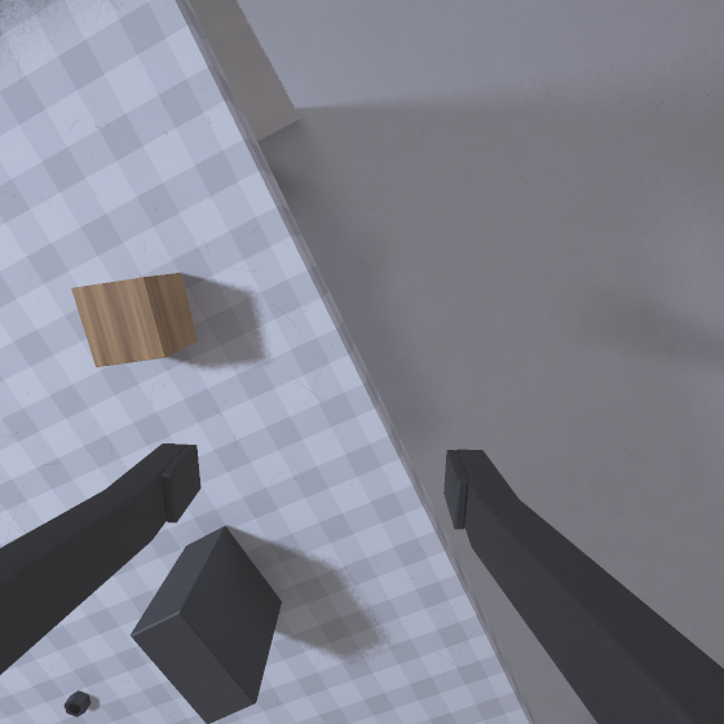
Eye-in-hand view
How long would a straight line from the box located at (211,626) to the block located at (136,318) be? Around 14.9 centimeters
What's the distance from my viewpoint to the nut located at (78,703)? Around 28.6 centimeters
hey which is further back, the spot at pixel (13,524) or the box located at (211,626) The spot at pixel (13,524)
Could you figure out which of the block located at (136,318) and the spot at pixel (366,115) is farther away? The spot at pixel (366,115)
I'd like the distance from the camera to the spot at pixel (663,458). Around 97.3 centimeters
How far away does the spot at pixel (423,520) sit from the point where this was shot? Around 25.4 centimeters
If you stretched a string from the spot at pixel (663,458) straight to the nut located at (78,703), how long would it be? Around 110.5 centimeters
